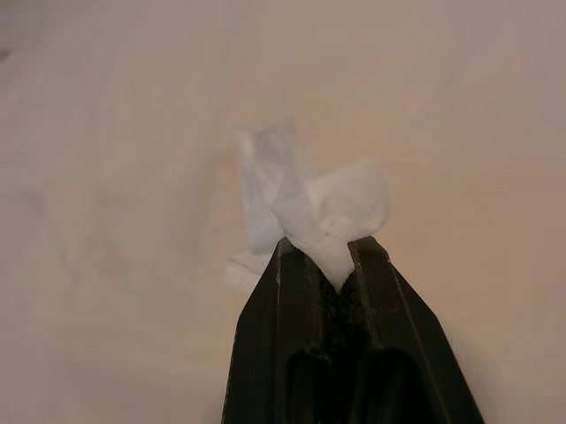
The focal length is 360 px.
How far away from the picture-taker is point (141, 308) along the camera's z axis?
0.543 ft

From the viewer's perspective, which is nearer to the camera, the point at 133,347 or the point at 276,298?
the point at 276,298

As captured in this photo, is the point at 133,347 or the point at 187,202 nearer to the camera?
the point at 133,347

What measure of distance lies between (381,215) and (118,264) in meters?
0.15

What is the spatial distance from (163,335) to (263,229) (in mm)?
83

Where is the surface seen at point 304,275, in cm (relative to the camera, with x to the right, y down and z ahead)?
(0.4, 1.3, 6.8)

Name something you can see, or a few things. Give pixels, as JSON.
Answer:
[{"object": "crumpled tissue", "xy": [309, 208]}]

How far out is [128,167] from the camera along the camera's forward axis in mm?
232

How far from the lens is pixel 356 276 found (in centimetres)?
6.7

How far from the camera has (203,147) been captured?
21.6 cm

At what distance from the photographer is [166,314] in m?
0.16

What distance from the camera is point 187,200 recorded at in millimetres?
194

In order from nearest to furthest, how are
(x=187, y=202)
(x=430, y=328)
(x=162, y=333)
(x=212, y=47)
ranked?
(x=430, y=328), (x=162, y=333), (x=187, y=202), (x=212, y=47)

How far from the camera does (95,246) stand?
20.2cm

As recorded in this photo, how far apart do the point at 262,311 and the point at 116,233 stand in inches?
6.46

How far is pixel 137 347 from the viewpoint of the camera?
15.4 centimetres

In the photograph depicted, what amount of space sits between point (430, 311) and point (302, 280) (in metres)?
0.02

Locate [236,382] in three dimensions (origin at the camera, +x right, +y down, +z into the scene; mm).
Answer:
(-7, 28, 57)
